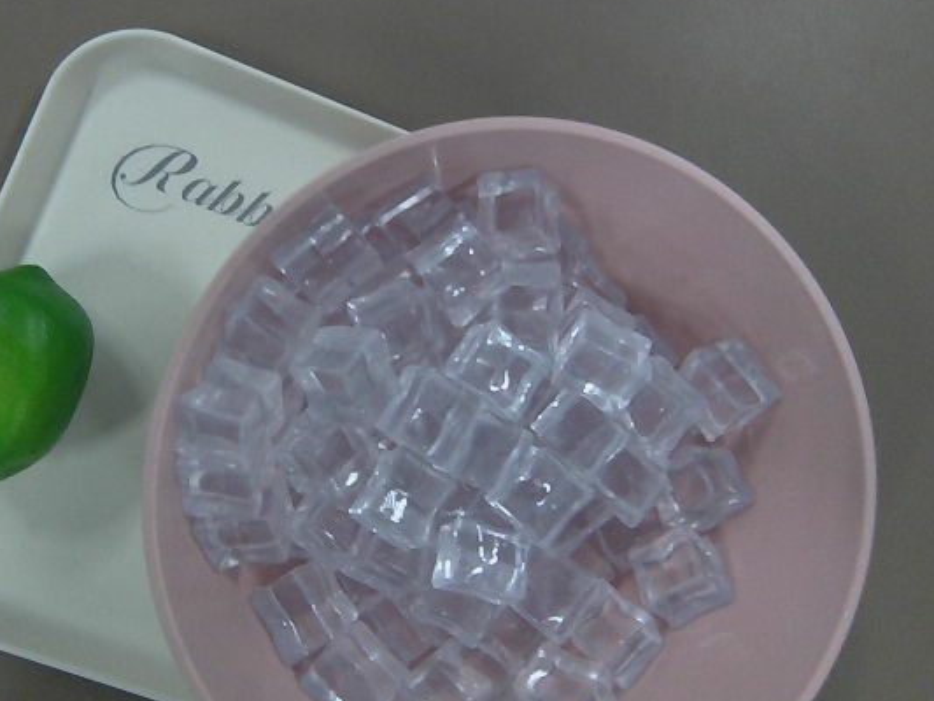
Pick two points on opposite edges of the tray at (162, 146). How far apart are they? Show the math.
Actual size ≈ 22.2 cm
Edge pixels: (16, 654), (223, 57)
Size in pixels = √((223 - 16)² + (654 - 57)²) = 632 px
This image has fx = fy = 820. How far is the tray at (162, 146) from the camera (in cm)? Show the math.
Depth = focal length · actual size / size in pixels = 820 · 22.2 / 632 = 28.8 cm
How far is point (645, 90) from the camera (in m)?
0.328
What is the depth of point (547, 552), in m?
0.255
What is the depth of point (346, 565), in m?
0.254
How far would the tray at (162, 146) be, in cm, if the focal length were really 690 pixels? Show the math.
Depth = focal length · actual size / size in pixels = 690 · 22.2 / 632 = 24.2 cm
